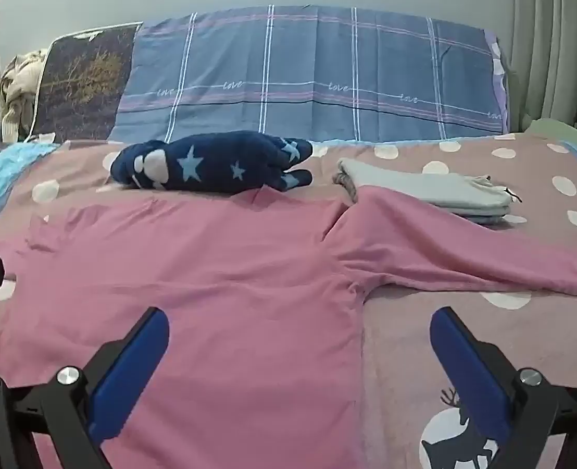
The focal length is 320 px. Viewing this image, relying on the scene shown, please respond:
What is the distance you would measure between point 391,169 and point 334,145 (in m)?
0.201

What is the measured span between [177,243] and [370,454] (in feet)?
1.026

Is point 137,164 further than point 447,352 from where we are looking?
Yes

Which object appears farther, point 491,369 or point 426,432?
point 426,432

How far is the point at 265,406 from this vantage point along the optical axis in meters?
0.210

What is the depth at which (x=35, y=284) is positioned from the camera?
30.0 centimetres

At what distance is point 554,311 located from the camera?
0.249 m

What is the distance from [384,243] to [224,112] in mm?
821

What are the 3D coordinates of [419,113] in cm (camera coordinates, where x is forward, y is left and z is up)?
(98.1, -45.1, 41.0)

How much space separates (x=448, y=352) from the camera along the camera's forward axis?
0.310ft

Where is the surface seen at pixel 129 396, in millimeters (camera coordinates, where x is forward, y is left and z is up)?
(78, 47, -49)

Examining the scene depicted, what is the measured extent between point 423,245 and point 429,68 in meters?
0.960

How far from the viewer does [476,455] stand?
164mm

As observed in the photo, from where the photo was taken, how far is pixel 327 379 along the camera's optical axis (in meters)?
0.231

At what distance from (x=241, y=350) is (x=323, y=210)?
23.5 cm

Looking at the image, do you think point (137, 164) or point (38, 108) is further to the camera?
point (38, 108)

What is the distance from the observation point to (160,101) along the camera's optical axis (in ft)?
3.261

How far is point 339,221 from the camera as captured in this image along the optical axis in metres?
0.392

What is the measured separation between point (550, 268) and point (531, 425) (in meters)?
0.371

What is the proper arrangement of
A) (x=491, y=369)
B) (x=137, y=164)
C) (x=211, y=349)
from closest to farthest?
(x=491, y=369), (x=211, y=349), (x=137, y=164)

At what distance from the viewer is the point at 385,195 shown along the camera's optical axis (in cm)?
37.3

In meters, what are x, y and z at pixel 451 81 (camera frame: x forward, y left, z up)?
(0.976, -0.600, 0.561)

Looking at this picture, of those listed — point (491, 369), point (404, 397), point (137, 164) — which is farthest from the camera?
point (137, 164)
